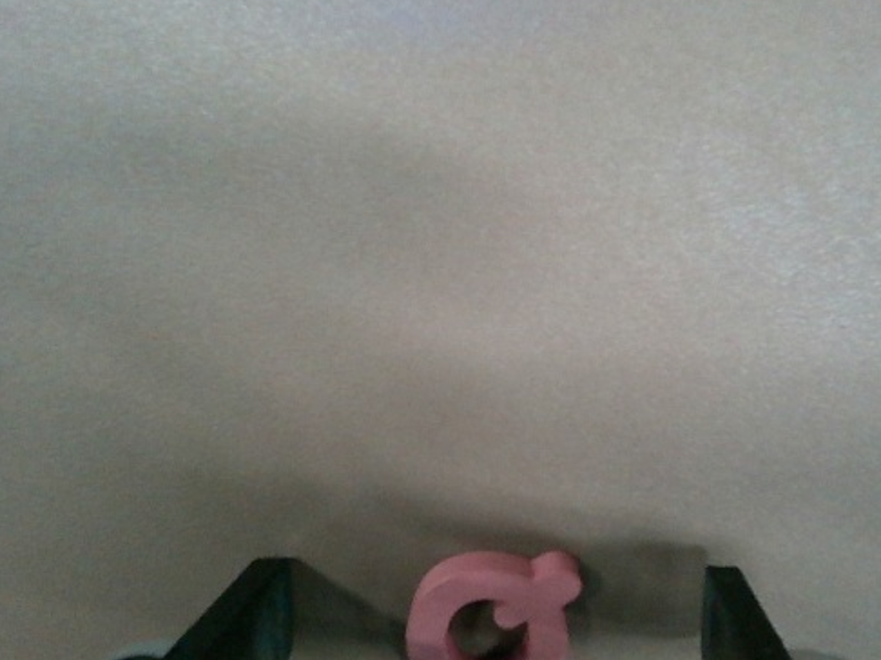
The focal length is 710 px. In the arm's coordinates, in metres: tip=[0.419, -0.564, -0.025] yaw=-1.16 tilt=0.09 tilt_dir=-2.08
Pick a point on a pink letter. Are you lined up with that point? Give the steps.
Pink letter: at (493, 630)
Where the gripper would land: (498, 599)
Gap right in the image ~ -0.001 m
Gap up in the image ~ 0.001 m
Image right, in the arm's axes = (cos(yaw), sin(yaw)) = (cos(-1.16), sin(-1.16)) = (0.399, -0.917)
Image up, in the arm's axes = (-sin(yaw), cos(yaw)) = (0.917, 0.399)
Move = gap right * image right + gap up * image up = -0.001 * (0.399, -0.917) + 0.001 * (0.917, 0.399) = (0.001, 0.001) m
New position = tip + move = (0.419, -0.564) + (0.001, 0.001) = (0.420, -0.563) m
Distance to move = sqrt(0.001**2 + 0.001**2) = 0.001 m
Lined up (within 0.02 m)? 0.001 < 0.02, so yes
